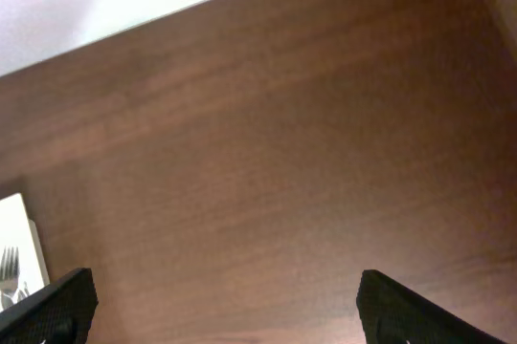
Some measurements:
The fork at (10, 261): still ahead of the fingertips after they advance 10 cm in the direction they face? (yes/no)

yes

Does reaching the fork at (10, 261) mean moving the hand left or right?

left

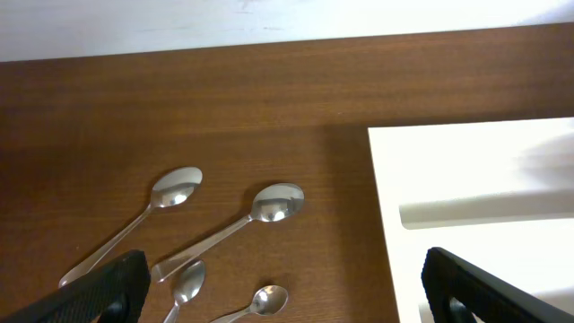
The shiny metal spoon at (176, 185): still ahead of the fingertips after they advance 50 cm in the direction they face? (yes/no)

no

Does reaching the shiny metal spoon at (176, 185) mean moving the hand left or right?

left

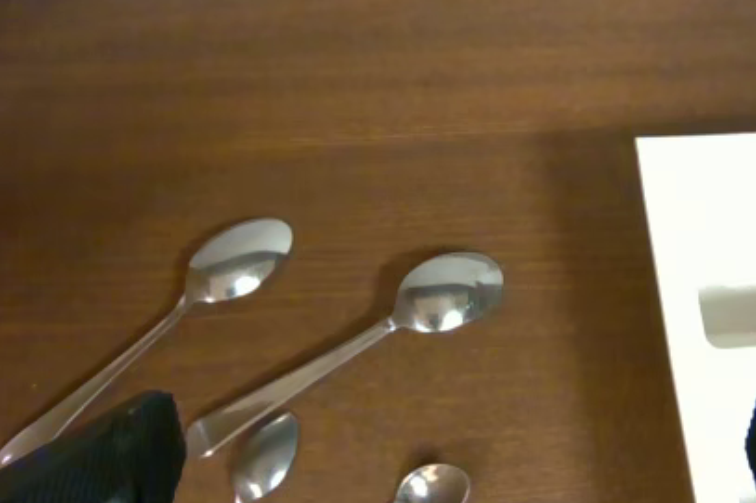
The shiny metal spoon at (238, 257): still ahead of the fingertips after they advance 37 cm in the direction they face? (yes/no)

no

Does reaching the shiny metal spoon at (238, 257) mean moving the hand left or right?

left

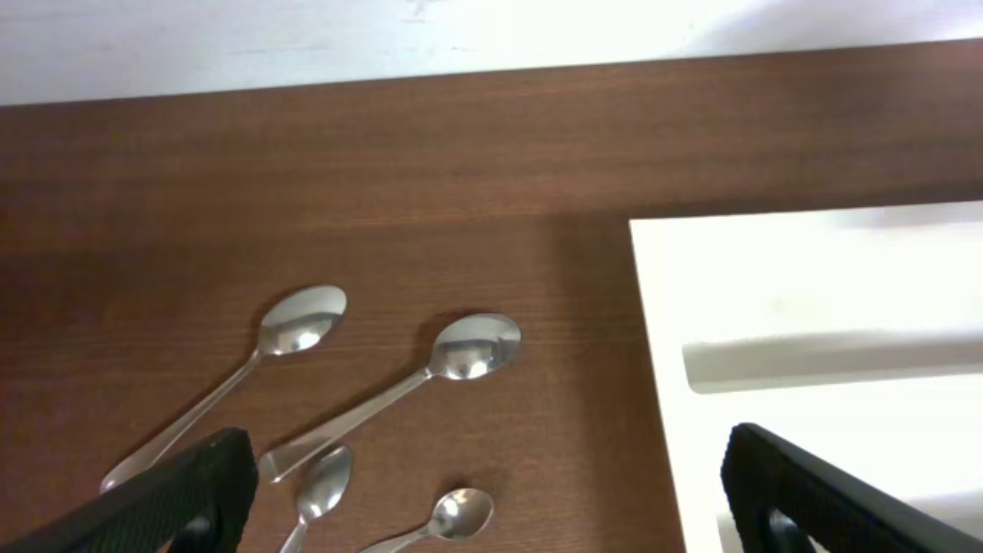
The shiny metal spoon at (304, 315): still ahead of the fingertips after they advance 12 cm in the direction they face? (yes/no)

yes

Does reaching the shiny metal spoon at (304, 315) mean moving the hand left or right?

left

